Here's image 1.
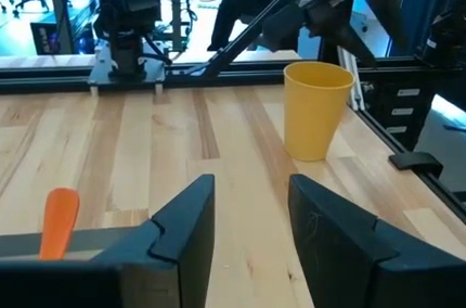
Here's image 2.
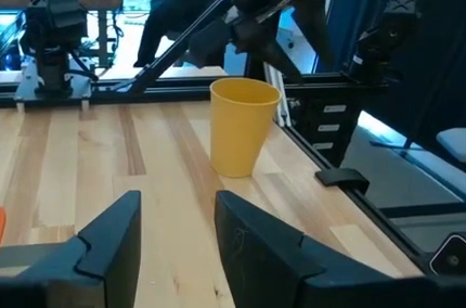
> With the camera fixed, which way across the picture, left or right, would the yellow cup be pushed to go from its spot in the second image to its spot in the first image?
Right.
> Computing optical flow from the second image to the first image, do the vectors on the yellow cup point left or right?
Right.
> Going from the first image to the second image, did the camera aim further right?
Yes.
